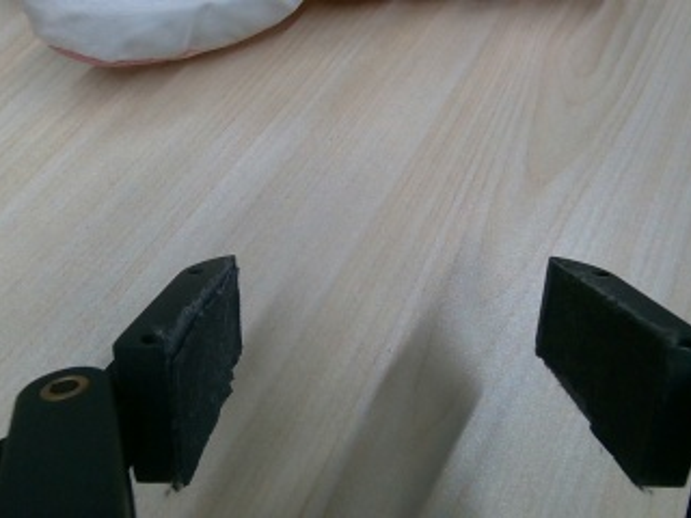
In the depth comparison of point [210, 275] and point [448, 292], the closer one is point [210, 275].
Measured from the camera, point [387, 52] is 6.1 inches away.
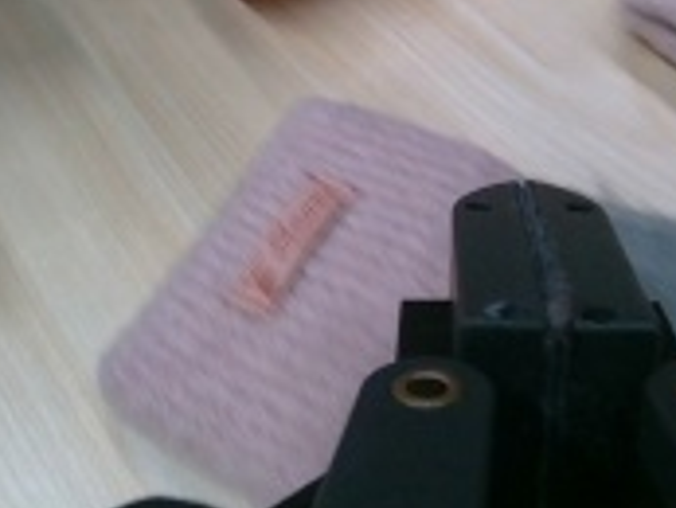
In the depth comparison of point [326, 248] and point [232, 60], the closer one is point [326, 248].
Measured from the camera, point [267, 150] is 7.9 inches away.
